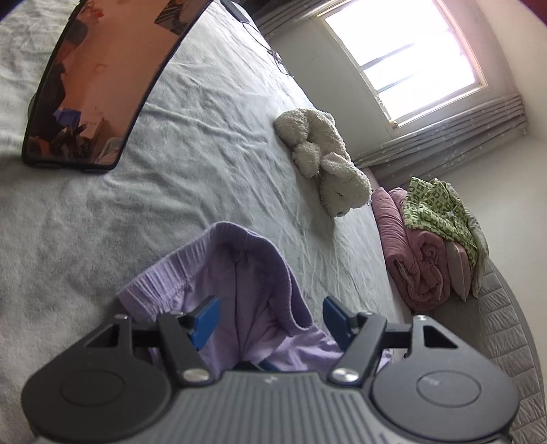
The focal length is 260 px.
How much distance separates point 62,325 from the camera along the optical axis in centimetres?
9.0

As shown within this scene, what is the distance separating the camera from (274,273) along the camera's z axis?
21.6 cm

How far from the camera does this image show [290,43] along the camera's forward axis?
1.872 m

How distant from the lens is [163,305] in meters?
0.142

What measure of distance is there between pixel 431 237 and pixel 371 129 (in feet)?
5.385

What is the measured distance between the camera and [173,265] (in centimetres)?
16.0

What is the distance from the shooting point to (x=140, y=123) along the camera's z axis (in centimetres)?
19.0

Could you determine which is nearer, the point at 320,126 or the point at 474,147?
the point at 320,126

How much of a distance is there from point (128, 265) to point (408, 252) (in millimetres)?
1155

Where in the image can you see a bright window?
(407, 51)

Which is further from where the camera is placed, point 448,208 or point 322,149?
point 448,208

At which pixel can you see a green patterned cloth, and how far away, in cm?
(438, 208), 114.5 cm

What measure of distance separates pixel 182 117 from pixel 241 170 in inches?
3.90

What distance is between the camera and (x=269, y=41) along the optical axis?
71.75 inches

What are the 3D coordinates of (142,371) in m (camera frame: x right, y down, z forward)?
(-0.035, 0.036, 0.057)

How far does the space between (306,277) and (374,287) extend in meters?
0.454

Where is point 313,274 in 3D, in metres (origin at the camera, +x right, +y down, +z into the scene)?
(0.063, 0.049, 0.364)

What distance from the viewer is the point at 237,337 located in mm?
183

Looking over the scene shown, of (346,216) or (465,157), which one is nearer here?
(346,216)
